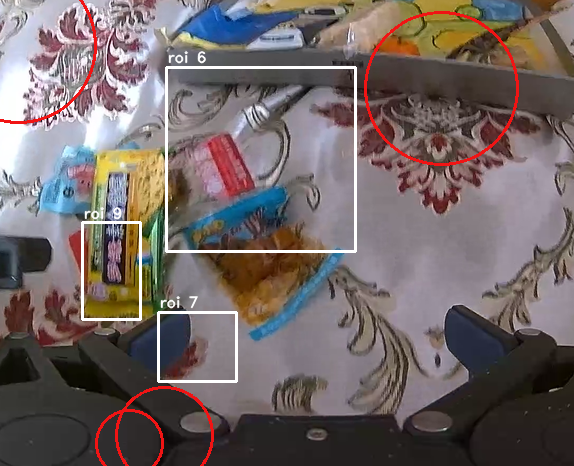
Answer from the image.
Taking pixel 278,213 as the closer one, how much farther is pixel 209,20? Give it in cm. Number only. 11.0
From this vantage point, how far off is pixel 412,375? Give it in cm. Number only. 17.6
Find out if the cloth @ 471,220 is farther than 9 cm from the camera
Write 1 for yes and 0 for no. 1
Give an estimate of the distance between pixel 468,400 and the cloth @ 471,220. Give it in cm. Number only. 17.7
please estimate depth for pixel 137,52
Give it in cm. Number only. 34.7
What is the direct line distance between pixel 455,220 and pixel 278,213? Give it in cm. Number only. 11.1
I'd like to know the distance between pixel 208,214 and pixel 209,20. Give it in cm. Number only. 24.1
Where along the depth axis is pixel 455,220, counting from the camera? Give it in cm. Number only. 21.9
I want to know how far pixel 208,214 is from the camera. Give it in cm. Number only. 25.0
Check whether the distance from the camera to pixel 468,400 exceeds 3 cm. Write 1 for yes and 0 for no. 1
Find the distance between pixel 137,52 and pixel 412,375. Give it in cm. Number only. 37.1
